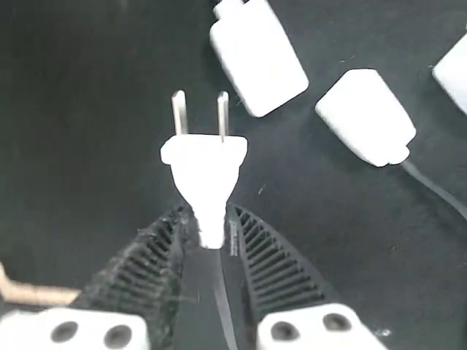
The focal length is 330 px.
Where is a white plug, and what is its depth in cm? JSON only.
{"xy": [360, 109], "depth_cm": 17.1}
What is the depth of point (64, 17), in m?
0.160
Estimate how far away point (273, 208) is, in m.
0.200
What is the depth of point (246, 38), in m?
0.156
